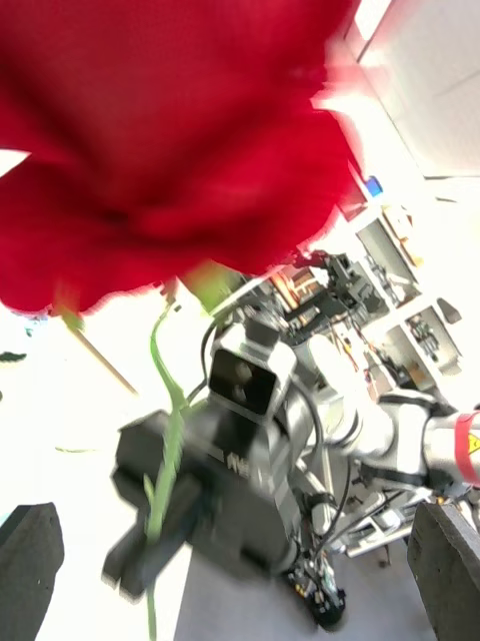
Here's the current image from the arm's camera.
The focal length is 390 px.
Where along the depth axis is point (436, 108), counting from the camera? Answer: The camera sees point (436, 108) at a depth of 429.4 cm.
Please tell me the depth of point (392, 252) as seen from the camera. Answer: Point (392, 252) appears at a camera distance of 533.6 cm.
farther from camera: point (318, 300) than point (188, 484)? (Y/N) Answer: Y
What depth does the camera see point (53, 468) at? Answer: Point (53, 468) is at a depth of 48.5 cm.
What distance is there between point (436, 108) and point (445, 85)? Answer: The segment joining point (436, 108) and point (445, 85) has a length of 33.6 cm.
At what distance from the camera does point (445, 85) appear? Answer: The distance from the camera to point (445, 85) comes out to 397.0 cm.
